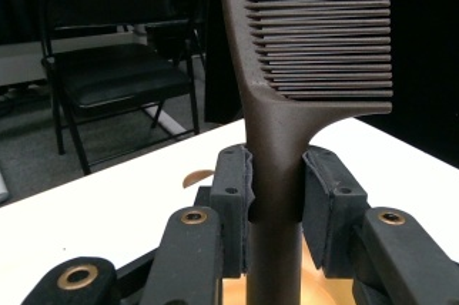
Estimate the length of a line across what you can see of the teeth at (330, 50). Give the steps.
True size ≈ 4.3 cm
Edges: (255, 50), (389, 50)
Apparent size = 389 − 255 = 134 px
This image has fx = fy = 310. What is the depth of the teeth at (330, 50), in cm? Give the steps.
Distance = focal length × true size ÷ apparent size = 310 × 4.3 ÷ 134 = 9.9 cm
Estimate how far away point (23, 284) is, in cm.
21.1
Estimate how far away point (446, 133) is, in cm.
90.8
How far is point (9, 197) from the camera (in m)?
1.126
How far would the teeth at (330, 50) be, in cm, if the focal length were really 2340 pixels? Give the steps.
Distance = focal length × true size ÷ apparent size = 2340 × 4.3 ÷ 134 = 75.1 cm
